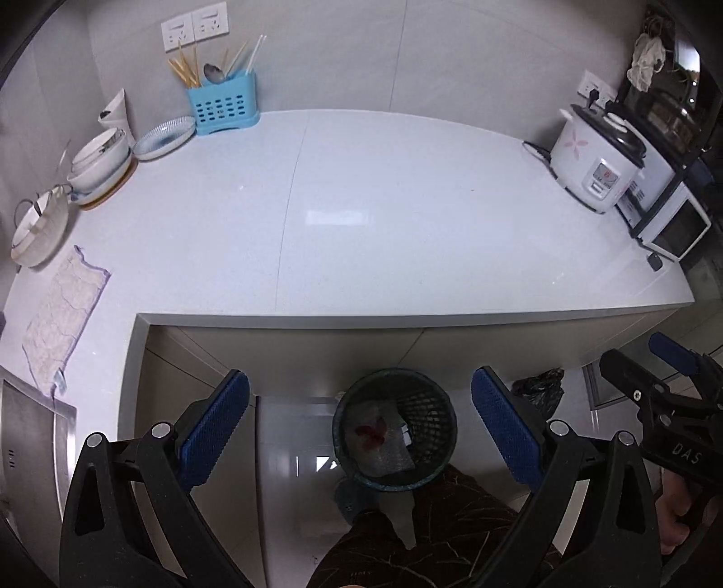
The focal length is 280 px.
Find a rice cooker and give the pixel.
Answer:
[596, 162]

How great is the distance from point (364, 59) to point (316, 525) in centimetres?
146.8

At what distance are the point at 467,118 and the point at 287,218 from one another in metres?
0.568

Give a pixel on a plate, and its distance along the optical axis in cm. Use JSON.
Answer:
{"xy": [165, 138], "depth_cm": 49.2}

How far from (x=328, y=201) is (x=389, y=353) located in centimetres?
28.6

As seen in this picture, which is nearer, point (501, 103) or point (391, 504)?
point (501, 103)

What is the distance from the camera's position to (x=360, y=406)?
69.9cm

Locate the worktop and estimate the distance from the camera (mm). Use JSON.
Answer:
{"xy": [406, 217], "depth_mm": 395}

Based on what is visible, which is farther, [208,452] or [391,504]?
[391,504]

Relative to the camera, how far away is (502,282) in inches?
13.96

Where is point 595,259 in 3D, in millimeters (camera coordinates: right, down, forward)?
(485, -77, 410)

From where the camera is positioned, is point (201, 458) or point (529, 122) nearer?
point (201, 458)

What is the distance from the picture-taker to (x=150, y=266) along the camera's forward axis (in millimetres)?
323

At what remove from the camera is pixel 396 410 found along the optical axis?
2.339ft

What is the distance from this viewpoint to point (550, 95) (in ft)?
1.517

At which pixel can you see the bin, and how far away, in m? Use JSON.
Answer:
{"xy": [394, 429], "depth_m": 0.667}

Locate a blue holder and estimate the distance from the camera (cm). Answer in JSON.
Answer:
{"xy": [223, 106], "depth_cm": 45.4}

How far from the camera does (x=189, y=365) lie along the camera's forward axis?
1.537 feet

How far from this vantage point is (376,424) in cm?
66.2

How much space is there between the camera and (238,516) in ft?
1.925

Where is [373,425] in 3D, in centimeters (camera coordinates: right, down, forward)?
(3.8, 32.8, 65.9)

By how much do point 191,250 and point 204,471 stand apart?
1.163 ft

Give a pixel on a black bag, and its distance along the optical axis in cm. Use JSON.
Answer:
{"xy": [540, 391], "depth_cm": 94.9}
